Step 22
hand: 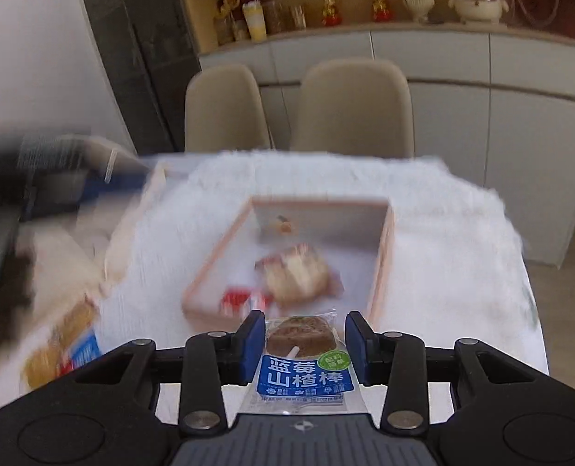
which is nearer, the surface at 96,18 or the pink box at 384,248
pink box at 384,248
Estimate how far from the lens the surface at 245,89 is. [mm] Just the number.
1324
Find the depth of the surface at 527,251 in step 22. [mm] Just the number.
1237
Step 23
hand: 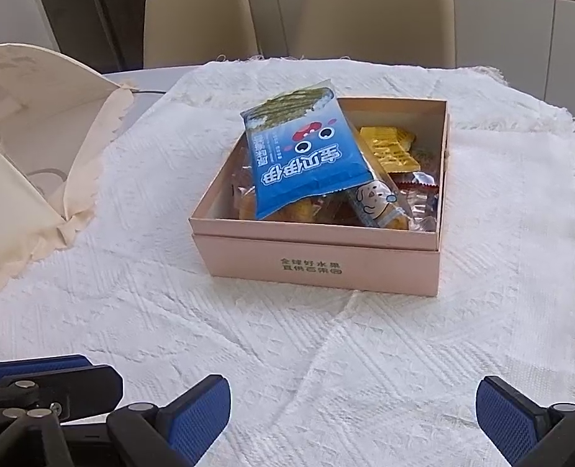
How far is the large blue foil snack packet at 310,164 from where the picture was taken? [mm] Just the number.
357
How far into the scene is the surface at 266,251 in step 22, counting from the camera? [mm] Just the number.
478
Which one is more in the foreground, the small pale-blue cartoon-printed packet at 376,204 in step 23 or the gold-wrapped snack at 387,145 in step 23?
small pale-blue cartoon-printed packet
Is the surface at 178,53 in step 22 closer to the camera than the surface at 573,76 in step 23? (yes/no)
No
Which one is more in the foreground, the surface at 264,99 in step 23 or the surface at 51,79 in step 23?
surface at 264,99 in step 23
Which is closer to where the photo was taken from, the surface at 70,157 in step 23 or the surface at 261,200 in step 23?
surface at 261,200 in step 23
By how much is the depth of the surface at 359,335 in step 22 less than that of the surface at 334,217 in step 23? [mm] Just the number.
255
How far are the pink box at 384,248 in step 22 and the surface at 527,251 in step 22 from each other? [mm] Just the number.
1294
